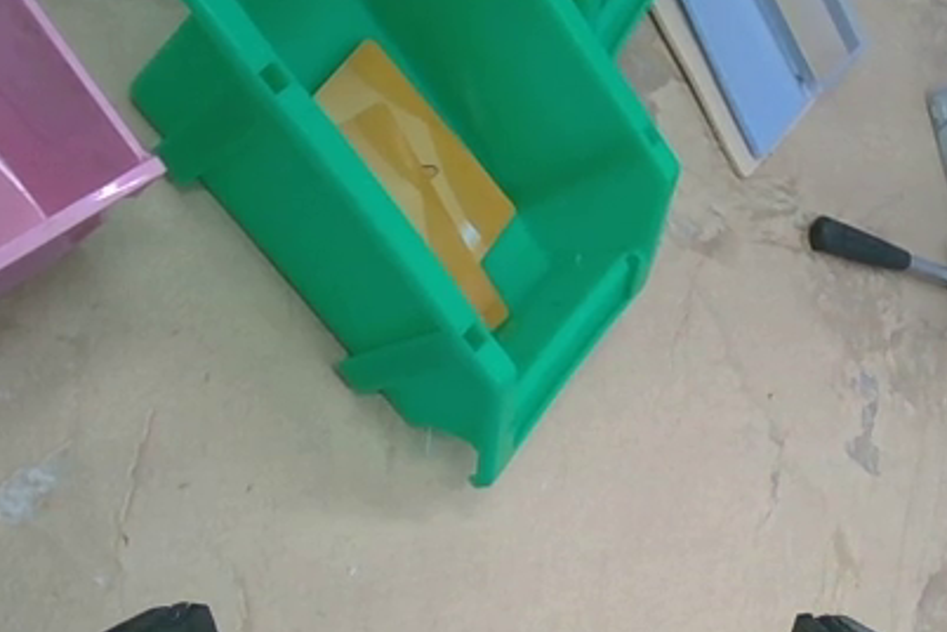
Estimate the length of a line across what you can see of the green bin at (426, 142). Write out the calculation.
True size ≈ 13.2 cm
Edges: (281, 268), (581, 10)
Size in pixels = √((581 - 281)² + (268 - 10)²) = 396 px
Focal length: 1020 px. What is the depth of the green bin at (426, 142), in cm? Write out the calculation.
Depth = focal length × true size / size in pixels = 1020 × 13.2 / 396 = 34.0 cm
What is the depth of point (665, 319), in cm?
47.0
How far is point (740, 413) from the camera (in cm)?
50.0
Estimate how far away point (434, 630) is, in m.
0.38
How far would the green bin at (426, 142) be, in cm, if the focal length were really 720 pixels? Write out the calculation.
Depth = focal length × true size / size in pixels = 720 × 13.2 / 396 = 24.0 cm
